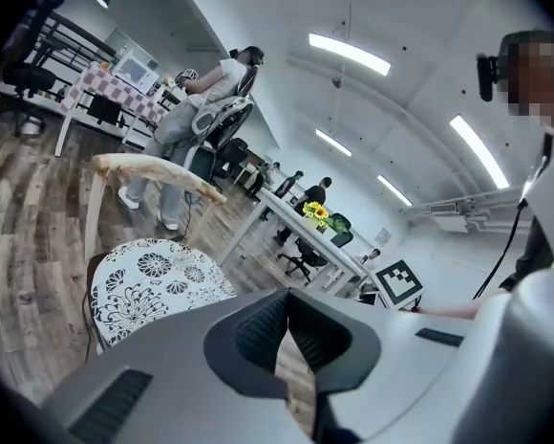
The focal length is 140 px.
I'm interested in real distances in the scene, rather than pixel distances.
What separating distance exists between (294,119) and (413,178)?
434.6 centimetres

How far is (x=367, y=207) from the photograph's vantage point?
4.453 meters

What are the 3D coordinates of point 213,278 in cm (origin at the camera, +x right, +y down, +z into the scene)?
(-22.0, 19.7, 47.0)

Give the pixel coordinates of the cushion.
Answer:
(150,284)

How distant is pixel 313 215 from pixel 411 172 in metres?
4.025

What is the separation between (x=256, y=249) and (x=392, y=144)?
12.982 ft

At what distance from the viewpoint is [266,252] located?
7.367 ft

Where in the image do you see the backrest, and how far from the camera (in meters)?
(154,172), 0.299 meters

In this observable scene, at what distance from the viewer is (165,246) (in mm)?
420

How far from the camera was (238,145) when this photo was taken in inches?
101.24

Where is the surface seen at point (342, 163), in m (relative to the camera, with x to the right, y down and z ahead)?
(2.283, -2.058, 4.581)

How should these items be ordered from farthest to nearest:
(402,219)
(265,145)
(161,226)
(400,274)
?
(265,145) → (402,219) → (161,226) → (400,274)

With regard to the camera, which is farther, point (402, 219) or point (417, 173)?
point (402, 219)

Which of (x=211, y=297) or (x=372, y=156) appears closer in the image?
(x=211, y=297)

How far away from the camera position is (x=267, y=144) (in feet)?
17.144

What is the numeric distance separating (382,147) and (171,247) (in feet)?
15.084

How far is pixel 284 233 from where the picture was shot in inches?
118.26

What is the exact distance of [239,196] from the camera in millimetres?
4177

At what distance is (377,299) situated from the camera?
0.163m
